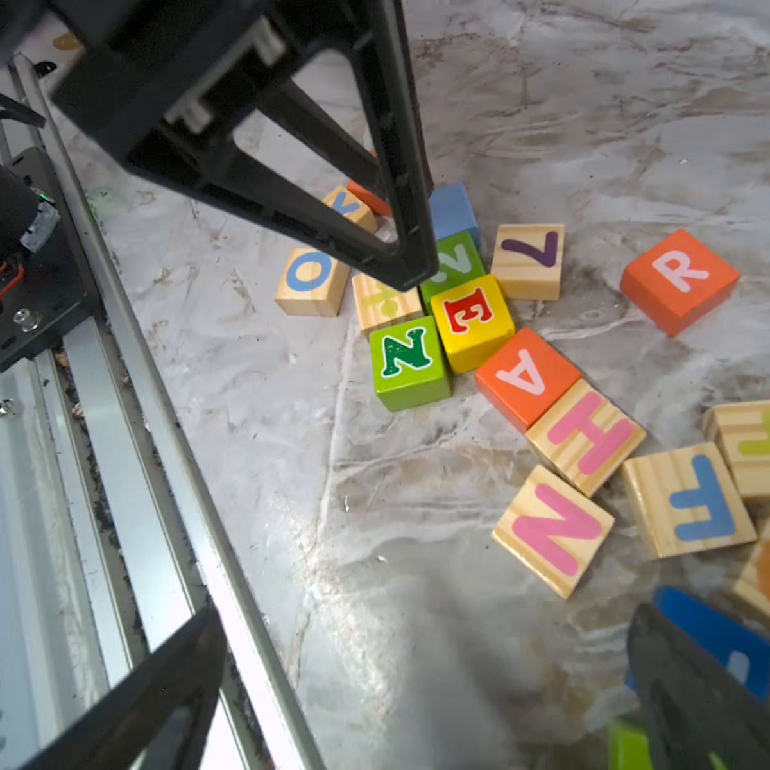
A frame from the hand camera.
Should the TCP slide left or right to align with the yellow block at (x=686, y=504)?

right

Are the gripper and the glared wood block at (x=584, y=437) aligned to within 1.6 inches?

no

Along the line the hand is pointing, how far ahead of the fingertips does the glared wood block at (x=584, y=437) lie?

0.066 metres

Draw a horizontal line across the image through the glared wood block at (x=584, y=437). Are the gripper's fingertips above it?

no

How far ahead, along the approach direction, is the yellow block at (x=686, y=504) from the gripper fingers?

0.044 metres

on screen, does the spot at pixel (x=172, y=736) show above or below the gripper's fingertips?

below

